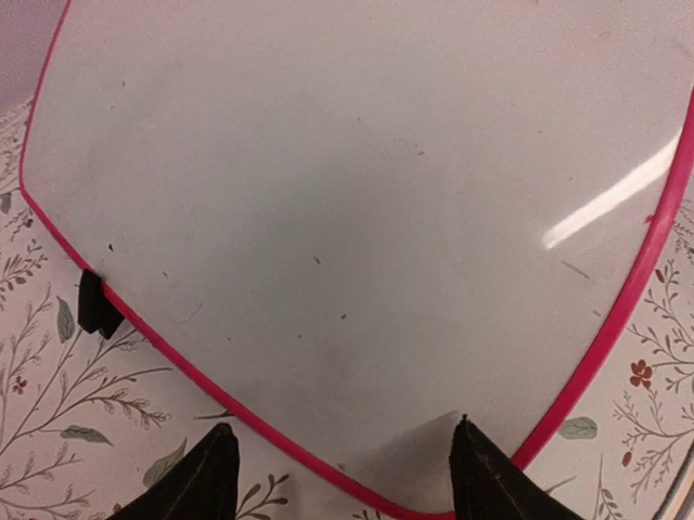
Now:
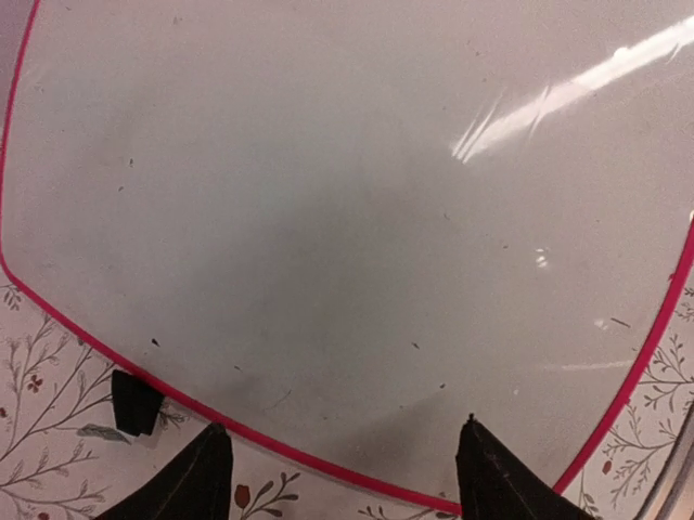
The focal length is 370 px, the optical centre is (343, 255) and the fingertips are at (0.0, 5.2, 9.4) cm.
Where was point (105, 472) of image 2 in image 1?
[91, 477]
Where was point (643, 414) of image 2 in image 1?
[665, 398]
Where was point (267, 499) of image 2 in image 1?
[254, 503]
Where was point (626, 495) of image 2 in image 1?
[647, 489]
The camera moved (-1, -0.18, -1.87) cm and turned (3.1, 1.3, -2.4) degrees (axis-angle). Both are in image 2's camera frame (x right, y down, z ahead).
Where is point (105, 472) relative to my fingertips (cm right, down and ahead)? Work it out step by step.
In image 1: (91, 477)
Lens distortion: too large to triangulate
Estimated depth ≈ 13.7 cm
Right of the camera ≈ -12.0 cm
Down from the camera ≈ 11.0 cm
Offset = (right, down, depth) - fingertips = (-12.0, 11.0, 13.7) - (0.0, 5.2, 9.4) = (-12.0, 5.8, 4.3) cm
Would the fingertips close on that exact spot? no
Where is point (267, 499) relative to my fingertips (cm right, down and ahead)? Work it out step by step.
In image 1: (254, 503)
Lens distortion: too large to triangulate
Estimated depth ≈ 14.0 cm
Right of the camera ≈ -3.5 cm
Down from the camera ≈ 11.1 cm
Offset = (right, down, depth) - fingertips = (-3.5, 11.1, 14.0) - (0.0, 5.2, 9.4) = (-3.5, 5.9, 4.6) cm
Would the fingertips close on that exact spot? no
